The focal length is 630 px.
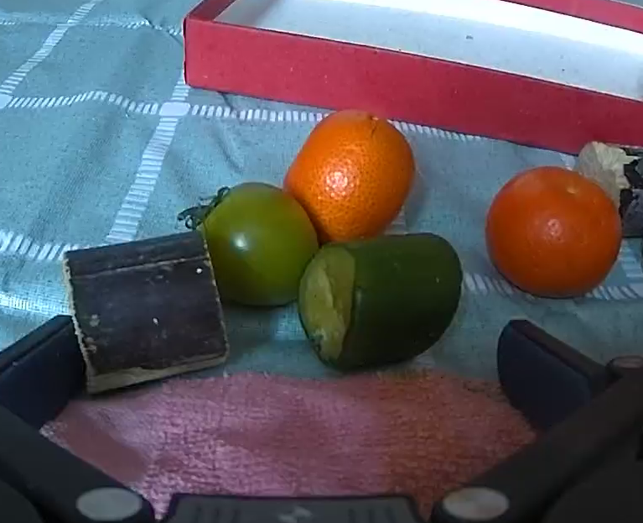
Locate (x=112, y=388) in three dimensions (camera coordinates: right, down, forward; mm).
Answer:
(-45, 28, 129)

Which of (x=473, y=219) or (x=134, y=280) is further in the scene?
(x=473, y=219)

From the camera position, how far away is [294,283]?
0.164m

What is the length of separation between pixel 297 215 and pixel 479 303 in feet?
0.200

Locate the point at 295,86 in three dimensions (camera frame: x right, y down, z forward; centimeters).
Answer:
(-1.1, -7.6, 26.6)

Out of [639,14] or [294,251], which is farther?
[639,14]

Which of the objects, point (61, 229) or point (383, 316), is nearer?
point (383, 316)

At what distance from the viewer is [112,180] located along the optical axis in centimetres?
21.3

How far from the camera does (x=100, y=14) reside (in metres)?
0.346

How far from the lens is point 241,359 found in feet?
0.518

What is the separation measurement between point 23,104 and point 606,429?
0.261 m

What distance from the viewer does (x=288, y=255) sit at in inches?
6.36

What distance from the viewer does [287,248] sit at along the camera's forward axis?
16.1 cm

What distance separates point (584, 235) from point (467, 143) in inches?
4.03

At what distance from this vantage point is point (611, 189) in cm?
19.9

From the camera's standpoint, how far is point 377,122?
0.607 feet

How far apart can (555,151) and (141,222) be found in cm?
18.1
